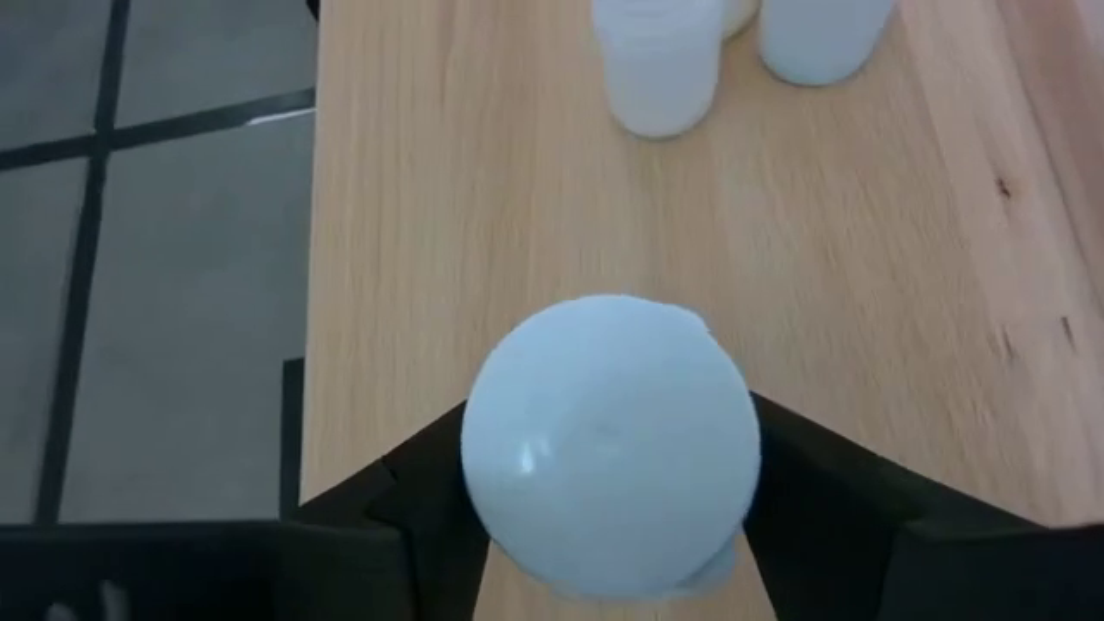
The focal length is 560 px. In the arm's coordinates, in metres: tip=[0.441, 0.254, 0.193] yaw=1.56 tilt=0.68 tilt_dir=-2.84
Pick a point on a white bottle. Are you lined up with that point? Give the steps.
White bottle: pixel (608, 444)
Where the gripper would land if it went straight down: (609, 414)
Error right in the picture ≈ 0.006 m
Error up in the picture ≈ -0.008 m
Picture right, in the arm's axes = (cos(yaw), sin(yaw)) = (cos(1.56), sin(1.56)) = (0.011, 1.000)
Picture up, in the arm's axes = (-sin(yaw), cos(yaw)) = (-1.000, 0.011)
Move = error right * picture right + error up * picture up = 0.006 * (0.011, 1.000) + (-0.008) * (-1.000, 0.011) = (0.008, 0.006) m
New position = tip + move = (0.441, 0.254) + (0.008, 0.006) = (0.449, 0.260) m
Distance to move = sqrt(0.008^2 + 0.006^2) = 0.010 m
Lined up (within 0.02 m)? 0.010 < 0.02, so yes
